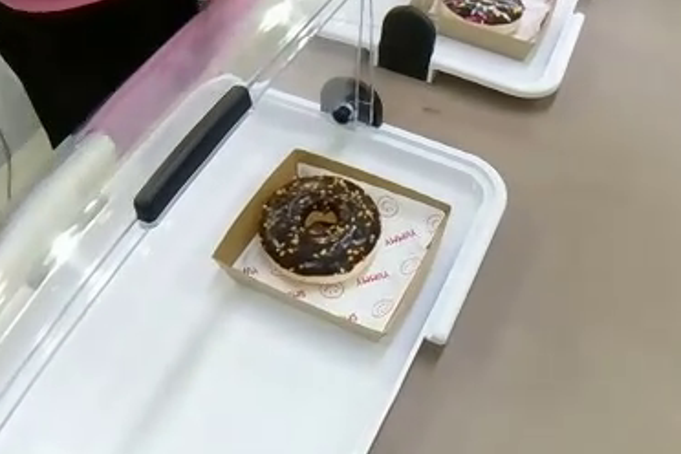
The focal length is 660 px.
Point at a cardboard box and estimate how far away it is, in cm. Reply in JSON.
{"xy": [372, 301], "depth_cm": 49.5}
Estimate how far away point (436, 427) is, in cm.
45.5
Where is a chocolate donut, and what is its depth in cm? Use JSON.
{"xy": [319, 222], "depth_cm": 50.4}
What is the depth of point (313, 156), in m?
0.535
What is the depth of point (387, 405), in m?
0.438
